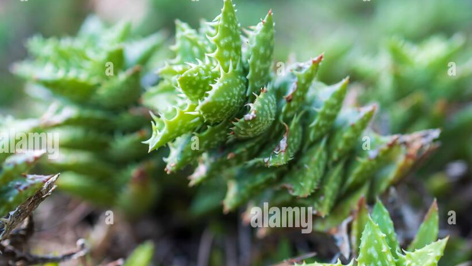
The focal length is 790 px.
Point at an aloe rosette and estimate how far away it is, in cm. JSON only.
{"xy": [269, 123], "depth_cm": 30.4}
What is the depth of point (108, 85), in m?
0.345
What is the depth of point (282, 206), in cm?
34.0
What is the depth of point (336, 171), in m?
0.326
